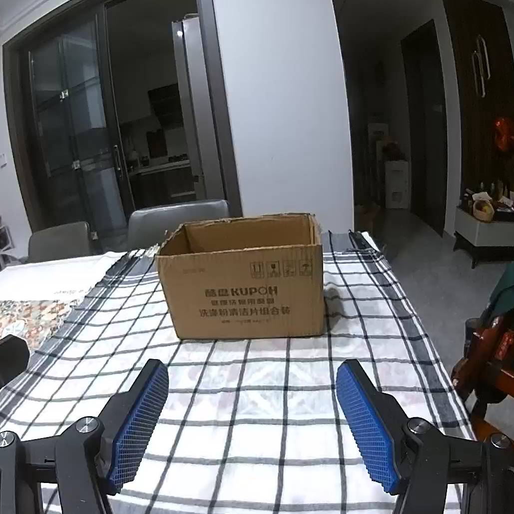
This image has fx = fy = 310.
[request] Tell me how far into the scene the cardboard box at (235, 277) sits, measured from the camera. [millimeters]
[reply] 413 mm
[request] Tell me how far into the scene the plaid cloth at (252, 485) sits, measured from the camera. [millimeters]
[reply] 256 mm
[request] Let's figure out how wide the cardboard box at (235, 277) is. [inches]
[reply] 8.8 in
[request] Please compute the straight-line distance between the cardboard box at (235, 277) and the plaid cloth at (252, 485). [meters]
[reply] 0.260 m
